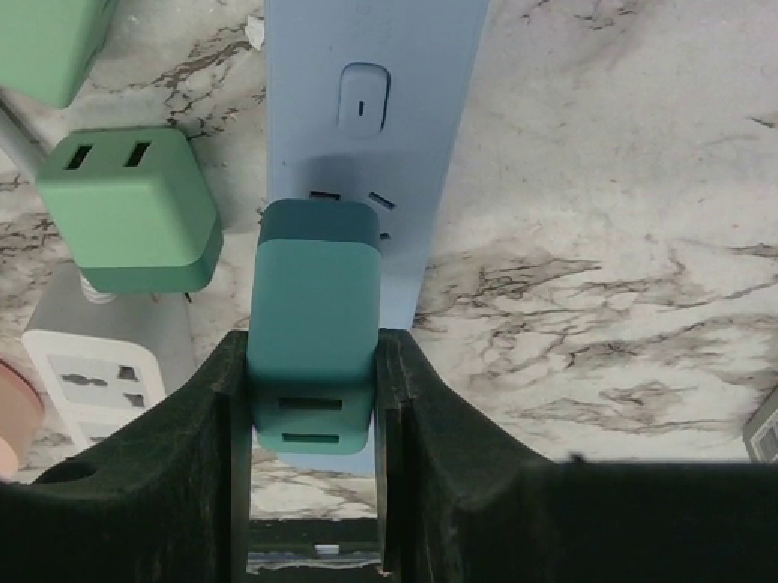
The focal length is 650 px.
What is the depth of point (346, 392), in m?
0.128
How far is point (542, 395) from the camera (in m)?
0.275
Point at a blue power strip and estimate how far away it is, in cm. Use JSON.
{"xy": [377, 44], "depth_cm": 13.3}
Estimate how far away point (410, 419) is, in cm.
9.2
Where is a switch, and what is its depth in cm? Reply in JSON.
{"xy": [364, 95], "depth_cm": 14.2}
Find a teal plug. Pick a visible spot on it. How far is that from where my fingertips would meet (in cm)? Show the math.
Where the fingertips would meet: at (320, 340), depth ≈ 14.9 cm
Teal plug: at (313, 308), depth ≈ 13.1 cm
Forward = object depth - fingertip depth = 13.1 - 14.9 = -1.8 cm
Right of the fingertips ≈ -0.1 cm
Down from the fingertips ≈ -0.9 cm
Total distance = sqrt(forward^2 + right^2 + down^2) = sqrt((-1.8)^2 + (-0.1)^2 + (-0.9)^2) = 2.0 cm
